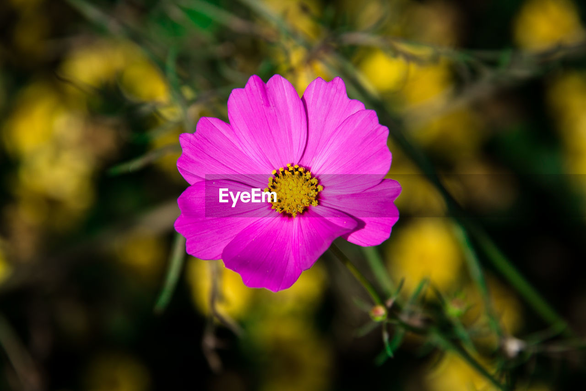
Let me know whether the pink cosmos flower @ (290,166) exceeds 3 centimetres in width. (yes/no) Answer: yes
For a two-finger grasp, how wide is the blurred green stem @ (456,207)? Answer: 0.4 centimetres
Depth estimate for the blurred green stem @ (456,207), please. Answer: 20.9 centimetres
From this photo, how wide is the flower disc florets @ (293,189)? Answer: 1.6 centimetres
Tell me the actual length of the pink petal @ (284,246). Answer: 3.8 centimetres
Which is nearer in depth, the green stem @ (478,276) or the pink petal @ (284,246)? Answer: the pink petal
